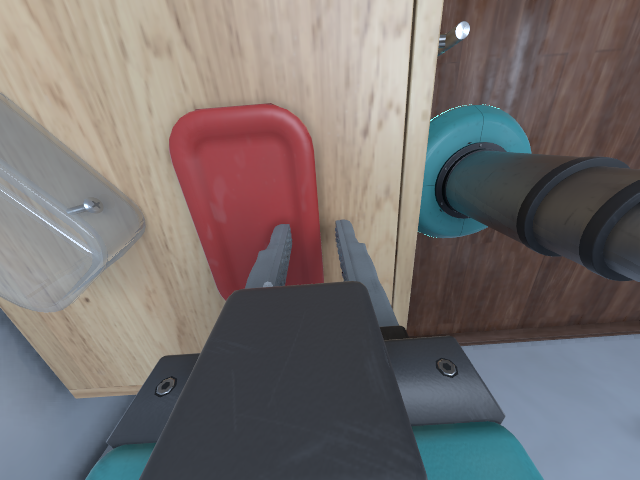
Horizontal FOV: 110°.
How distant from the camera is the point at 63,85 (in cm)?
15.4

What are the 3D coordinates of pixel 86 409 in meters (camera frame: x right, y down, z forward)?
(-0.330, 0.239, 0.318)

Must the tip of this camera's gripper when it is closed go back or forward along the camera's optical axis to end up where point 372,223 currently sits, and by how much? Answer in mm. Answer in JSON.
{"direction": "forward", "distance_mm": 31}

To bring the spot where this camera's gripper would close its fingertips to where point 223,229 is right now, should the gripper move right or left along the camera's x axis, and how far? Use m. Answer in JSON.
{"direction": "left", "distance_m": 0.072}

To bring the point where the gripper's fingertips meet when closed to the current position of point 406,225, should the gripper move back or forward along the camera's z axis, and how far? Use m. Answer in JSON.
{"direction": "forward", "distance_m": 0.035}

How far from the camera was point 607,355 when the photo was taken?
46.08 inches

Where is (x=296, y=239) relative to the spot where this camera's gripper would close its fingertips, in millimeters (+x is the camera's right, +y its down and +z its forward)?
(-14, 5, 17)

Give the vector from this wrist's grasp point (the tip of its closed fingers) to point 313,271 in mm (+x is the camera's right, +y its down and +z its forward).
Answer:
(-1, 33, 28)

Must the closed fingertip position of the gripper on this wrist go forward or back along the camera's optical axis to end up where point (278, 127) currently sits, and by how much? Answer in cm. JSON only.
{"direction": "back", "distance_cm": 2.5}

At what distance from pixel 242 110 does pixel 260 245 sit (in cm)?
9.7

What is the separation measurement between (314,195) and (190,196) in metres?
0.09

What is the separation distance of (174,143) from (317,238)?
117 mm

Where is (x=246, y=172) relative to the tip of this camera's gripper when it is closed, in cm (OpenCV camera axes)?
(-4.7, -4.2, -0.8)

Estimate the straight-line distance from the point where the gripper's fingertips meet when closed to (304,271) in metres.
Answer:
0.05

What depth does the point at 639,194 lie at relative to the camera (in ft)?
0.82

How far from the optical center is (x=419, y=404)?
0.154 ft

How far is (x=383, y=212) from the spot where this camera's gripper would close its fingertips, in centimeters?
6.8

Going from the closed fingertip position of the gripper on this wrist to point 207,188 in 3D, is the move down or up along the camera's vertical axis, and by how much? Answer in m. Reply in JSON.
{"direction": "up", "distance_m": 0.032}

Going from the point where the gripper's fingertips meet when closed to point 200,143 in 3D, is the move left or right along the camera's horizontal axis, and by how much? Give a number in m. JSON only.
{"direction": "left", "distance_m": 0.075}

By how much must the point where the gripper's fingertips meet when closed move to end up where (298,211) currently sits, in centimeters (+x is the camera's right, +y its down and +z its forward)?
(-1.2, -1.6, 0.6)
